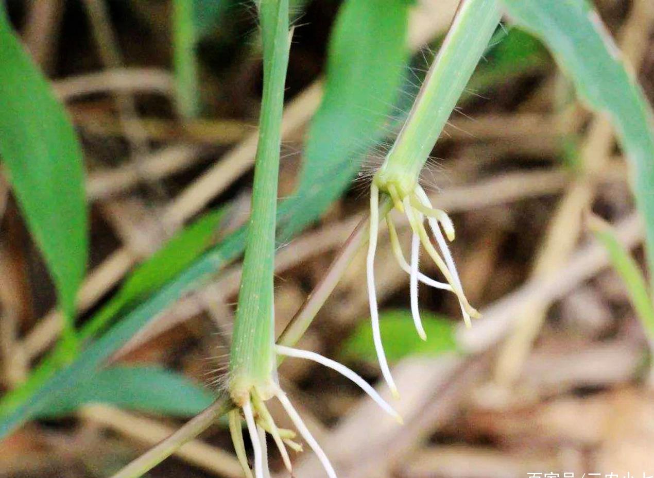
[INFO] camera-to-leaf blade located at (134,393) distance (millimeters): 143
